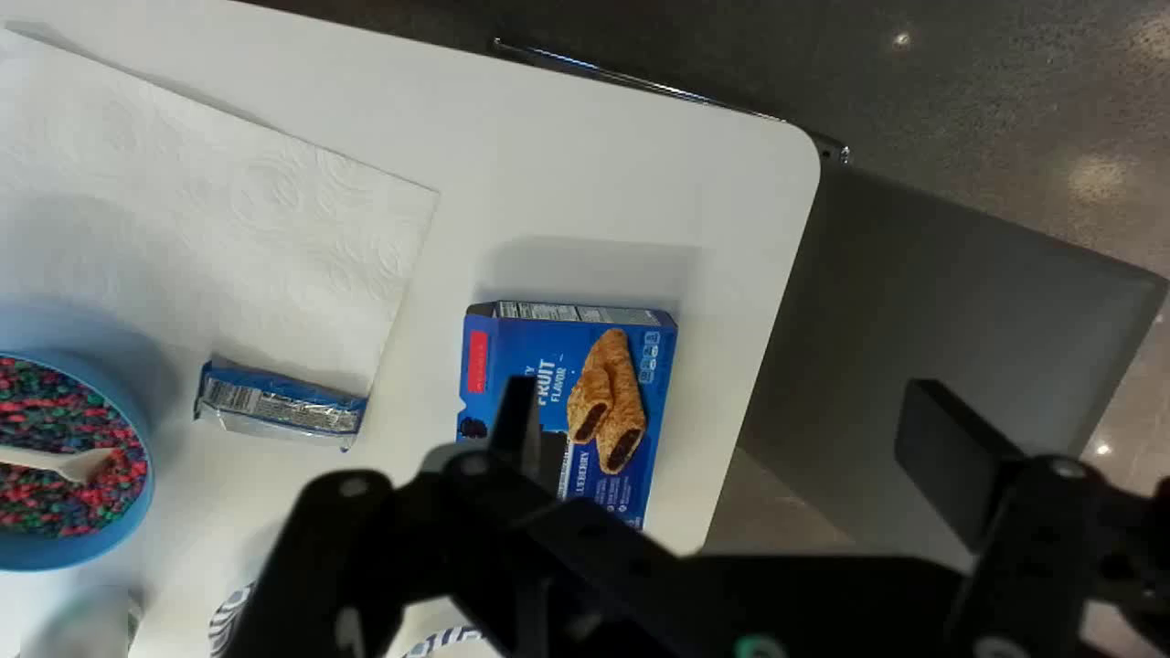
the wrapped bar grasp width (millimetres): 47
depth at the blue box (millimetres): 535
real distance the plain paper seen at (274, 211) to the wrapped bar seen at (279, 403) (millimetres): 147
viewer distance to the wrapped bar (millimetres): 519
